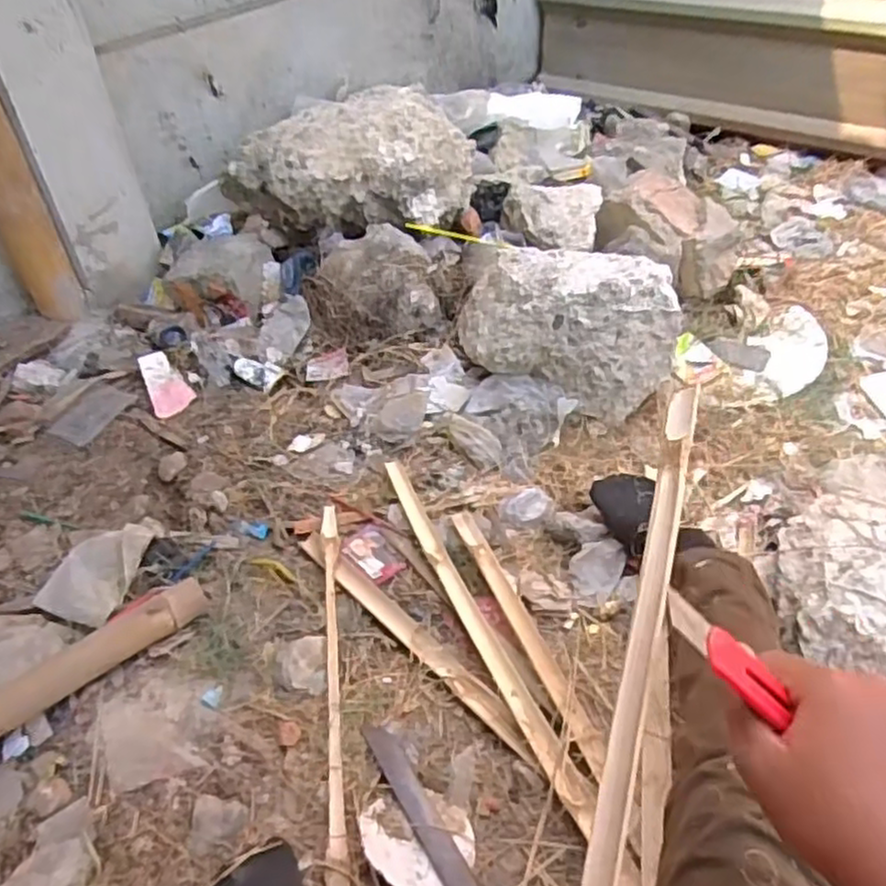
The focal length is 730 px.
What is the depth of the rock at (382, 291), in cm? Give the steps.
Edge pixels: (305, 292), (432, 265)
True span ≈ 24.1 cm
Span in pixels = √((432 − 305)² + (292 − 265)²) = 130 px
Distance from the camera = focal length × true span ÷ span in pixels = 730 × 24.1 ÷ 130 = 135.3 cm
